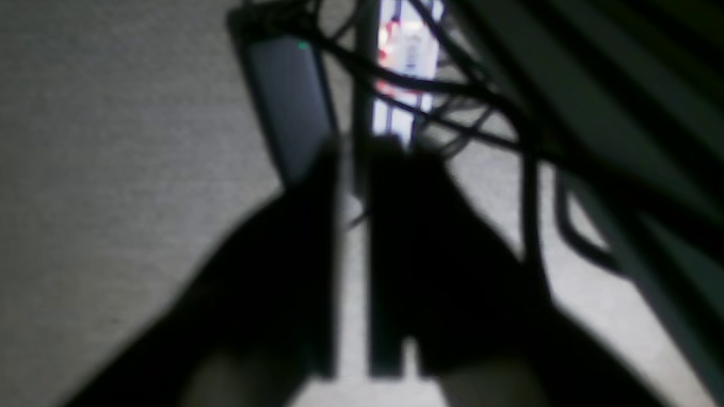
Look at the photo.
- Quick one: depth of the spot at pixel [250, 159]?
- About 69.1 cm.
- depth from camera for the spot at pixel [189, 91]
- About 62.7 cm.
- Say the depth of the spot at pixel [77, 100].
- About 62.3 cm.
